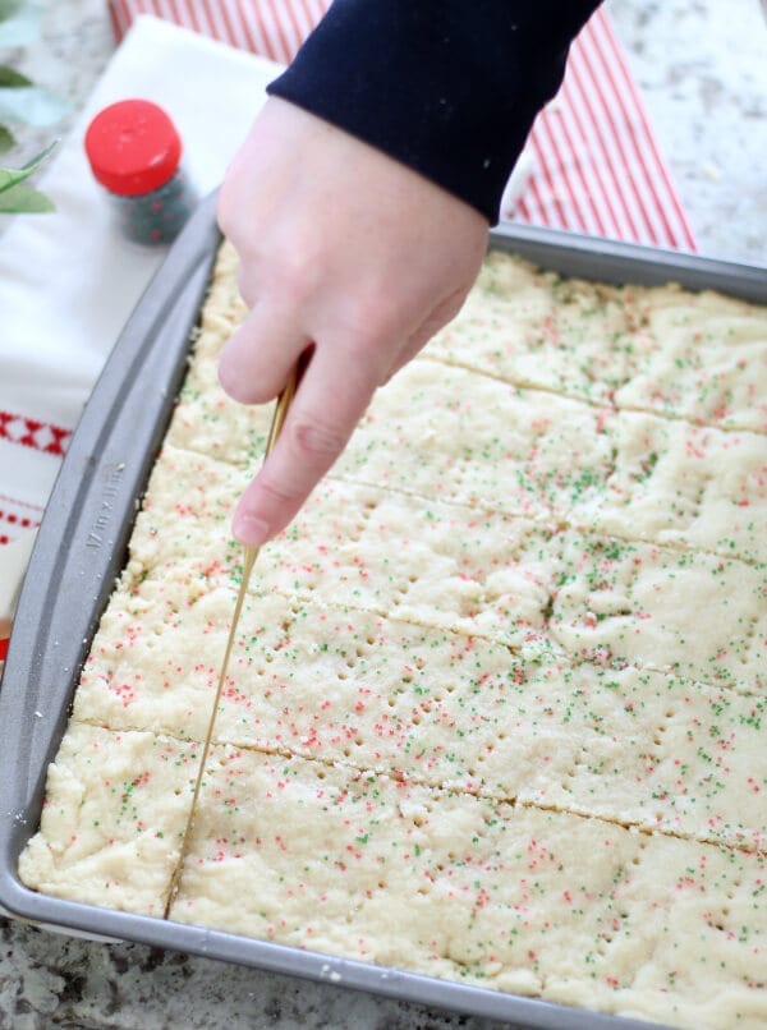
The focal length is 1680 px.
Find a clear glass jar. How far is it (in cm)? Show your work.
Position in the image: (141, 170)
Edge pixels: (118, 102), (166, 242)
Size in pixels = sqrt((166 - 118)^2 + (242 - 102)^2) = 148 px
Real size ≈ 6.3 cm
Distance = focal length * real size / size in pixels = 1680 * 6.3 / 148 = 71.5 cm
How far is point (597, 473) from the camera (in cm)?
68.5
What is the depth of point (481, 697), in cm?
63.3
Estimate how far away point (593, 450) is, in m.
0.688
